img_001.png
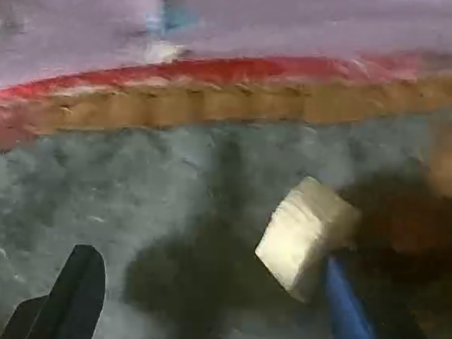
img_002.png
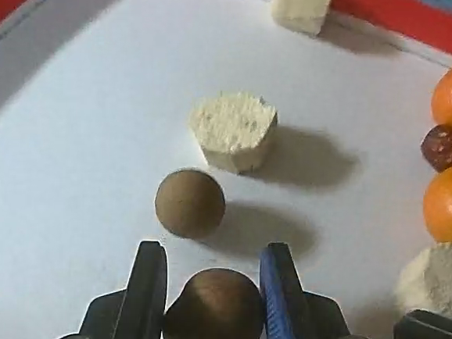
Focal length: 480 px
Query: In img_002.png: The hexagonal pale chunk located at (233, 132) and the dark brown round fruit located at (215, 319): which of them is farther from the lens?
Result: the hexagonal pale chunk
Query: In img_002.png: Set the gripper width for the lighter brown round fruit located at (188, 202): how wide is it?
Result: 2.1 centimetres
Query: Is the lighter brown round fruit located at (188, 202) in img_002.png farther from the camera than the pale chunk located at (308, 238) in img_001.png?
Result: yes
